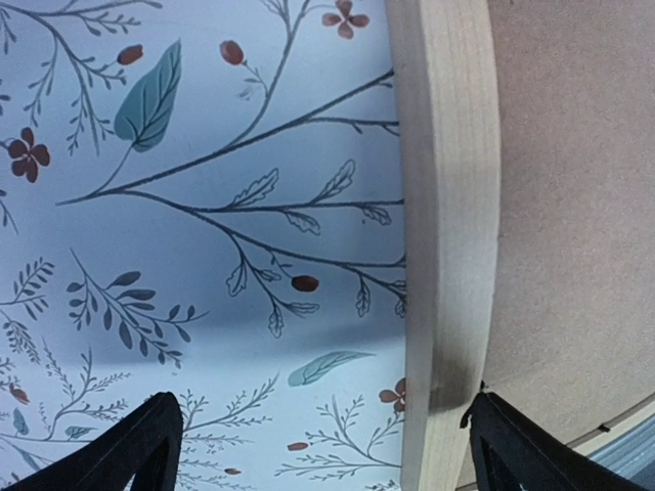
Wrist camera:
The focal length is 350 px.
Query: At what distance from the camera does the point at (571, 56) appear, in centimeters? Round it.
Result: I'd estimate 8 cm.
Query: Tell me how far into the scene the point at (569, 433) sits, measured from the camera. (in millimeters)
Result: 128 mm from the camera.
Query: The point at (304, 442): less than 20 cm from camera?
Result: yep
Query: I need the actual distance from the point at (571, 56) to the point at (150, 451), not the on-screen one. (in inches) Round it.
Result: Best guess: 7 in.
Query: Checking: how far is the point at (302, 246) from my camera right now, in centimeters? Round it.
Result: Approximately 10 cm.
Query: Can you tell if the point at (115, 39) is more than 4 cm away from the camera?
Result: yep
